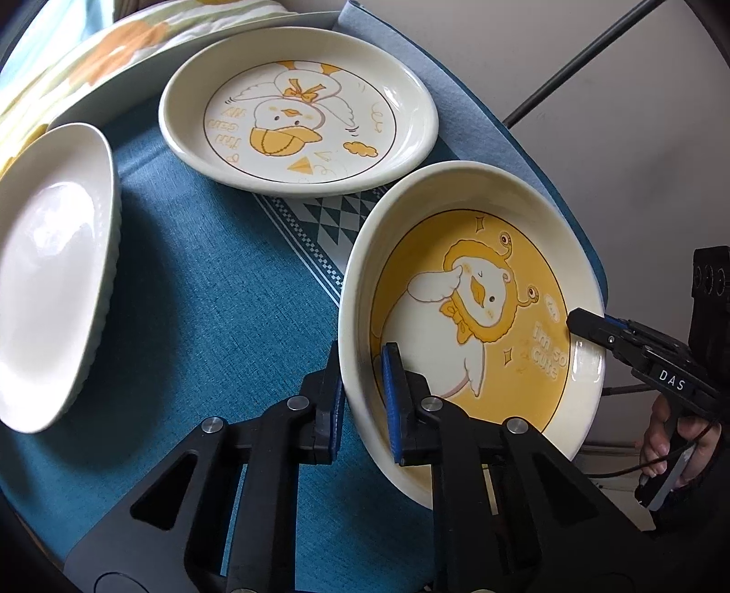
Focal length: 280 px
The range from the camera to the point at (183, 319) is 0.097 metres.
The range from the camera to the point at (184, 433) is 0.084 metres.
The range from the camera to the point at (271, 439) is 0.062 metres.
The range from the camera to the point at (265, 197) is 0.121 metres.
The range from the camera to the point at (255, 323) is 0.106 metres.
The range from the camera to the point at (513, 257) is 0.164 metres.
